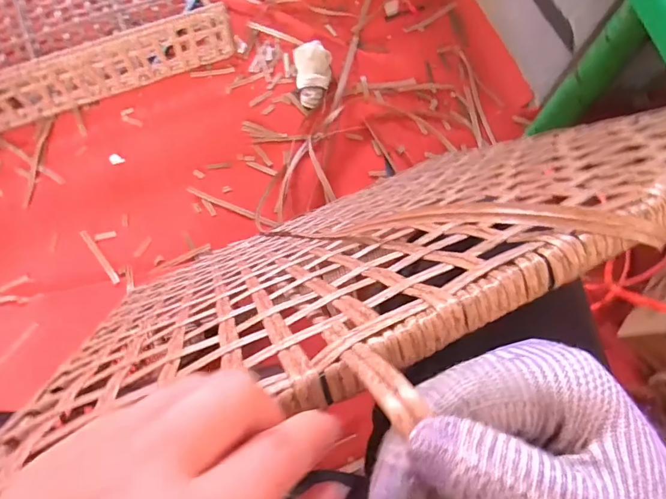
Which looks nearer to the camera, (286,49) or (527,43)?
(527,43)

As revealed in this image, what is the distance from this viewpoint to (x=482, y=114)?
39.15 inches

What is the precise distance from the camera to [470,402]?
0.141 meters

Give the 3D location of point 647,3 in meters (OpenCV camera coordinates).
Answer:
(0.347, -0.271, 0.490)

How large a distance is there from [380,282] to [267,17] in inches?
40.43

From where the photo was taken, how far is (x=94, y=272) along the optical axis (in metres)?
0.859

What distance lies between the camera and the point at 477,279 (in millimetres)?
219

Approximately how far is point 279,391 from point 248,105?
0.936m

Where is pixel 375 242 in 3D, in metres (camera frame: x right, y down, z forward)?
(0.035, -0.006, 0.371)

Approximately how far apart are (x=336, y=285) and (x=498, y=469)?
0.180 meters

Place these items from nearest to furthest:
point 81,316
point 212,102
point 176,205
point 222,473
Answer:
point 222,473, point 81,316, point 176,205, point 212,102

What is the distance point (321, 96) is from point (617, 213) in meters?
0.844

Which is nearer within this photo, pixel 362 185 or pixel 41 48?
pixel 362 185

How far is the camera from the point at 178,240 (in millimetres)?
897

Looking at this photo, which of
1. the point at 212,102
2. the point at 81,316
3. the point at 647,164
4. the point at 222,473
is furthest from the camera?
the point at 212,102

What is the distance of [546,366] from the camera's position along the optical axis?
14.9 cm

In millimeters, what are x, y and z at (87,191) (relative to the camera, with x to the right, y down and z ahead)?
(-511, -122, 925)

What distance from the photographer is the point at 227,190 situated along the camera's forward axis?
92.6cm

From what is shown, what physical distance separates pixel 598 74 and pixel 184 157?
0.789 meters

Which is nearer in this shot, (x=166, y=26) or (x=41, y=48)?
(x=166, y=26)

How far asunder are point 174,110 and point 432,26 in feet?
2.123

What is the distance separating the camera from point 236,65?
3.448ft

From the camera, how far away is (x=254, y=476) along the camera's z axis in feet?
0.426
